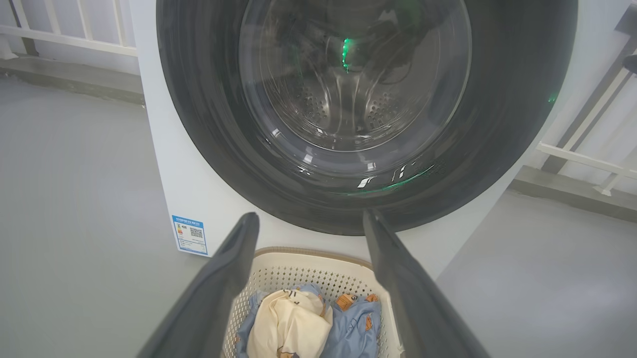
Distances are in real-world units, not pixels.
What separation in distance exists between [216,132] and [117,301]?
0.421m

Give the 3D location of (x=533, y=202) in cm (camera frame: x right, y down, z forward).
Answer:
(108.4, 5.0, 120.3)

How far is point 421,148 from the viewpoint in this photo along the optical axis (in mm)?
364

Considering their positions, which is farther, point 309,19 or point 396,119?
point 396,119

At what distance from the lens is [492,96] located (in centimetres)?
29.1

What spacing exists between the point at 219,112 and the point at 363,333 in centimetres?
43.6

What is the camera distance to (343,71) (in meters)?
0.355

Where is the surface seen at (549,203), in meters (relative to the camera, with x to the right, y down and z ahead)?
(1.200, 0.057, 1.231)

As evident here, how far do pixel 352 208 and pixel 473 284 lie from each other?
1.821 feet

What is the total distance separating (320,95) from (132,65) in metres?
1.461

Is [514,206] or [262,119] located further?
[514,206]

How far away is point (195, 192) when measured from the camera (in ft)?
1.527

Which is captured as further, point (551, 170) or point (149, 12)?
point (551, 170)

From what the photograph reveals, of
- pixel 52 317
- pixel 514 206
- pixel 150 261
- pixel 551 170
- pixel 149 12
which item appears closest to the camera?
pixel 149 12

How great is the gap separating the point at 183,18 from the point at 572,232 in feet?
5.078

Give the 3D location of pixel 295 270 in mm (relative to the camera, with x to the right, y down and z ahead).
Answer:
(-50, 166, 518)

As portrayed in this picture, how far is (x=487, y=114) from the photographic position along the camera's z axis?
0.302 meters

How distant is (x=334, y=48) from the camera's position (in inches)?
13.24

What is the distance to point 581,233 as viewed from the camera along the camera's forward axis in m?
1.052

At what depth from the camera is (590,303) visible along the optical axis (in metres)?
0.727

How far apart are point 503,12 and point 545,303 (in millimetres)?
838

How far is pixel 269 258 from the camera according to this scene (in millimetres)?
494

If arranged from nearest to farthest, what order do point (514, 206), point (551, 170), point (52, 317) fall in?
point (52, 317) → point (514, 206) → point (551, 170)
